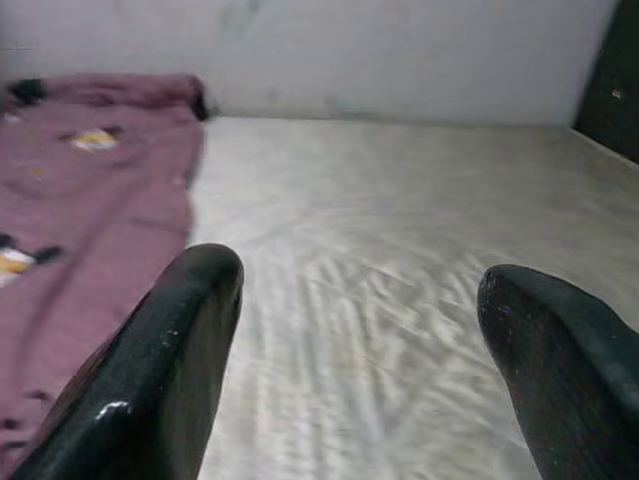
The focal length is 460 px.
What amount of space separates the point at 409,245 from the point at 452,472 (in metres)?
0.443

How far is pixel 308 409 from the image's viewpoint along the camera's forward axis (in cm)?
52.5

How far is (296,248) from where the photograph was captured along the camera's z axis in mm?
810

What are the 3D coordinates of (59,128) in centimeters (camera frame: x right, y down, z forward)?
(-61.5, -26.3, 110.7)

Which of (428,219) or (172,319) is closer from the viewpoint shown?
(172,319)

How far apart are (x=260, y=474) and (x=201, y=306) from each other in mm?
442

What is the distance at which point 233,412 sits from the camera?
51.4 centimetres

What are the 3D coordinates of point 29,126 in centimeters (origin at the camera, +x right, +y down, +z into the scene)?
(-68.8, -27.0, 111.4)

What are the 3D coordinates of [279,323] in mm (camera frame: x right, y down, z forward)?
(-55, 117, 645)

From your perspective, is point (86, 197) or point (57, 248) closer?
point (57, 248)

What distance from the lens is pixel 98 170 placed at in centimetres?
95.4

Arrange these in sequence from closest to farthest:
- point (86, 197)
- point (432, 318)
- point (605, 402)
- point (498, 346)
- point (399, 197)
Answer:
point (605, 402) < point (498, 346) < point (432, 318) < point (86, 197) < point (399, 197)

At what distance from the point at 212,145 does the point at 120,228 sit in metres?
0.478

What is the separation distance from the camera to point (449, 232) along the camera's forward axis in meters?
0.896

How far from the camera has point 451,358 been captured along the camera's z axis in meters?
0.609

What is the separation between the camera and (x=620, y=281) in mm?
797

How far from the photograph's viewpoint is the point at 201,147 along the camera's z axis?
3.781ft

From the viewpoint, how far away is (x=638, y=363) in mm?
61

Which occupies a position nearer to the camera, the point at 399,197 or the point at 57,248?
the point at 57,248

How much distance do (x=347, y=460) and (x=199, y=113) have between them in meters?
1.084

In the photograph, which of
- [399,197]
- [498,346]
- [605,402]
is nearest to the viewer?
[605,402]

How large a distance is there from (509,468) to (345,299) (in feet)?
1.033

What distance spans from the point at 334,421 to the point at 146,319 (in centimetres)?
48.5
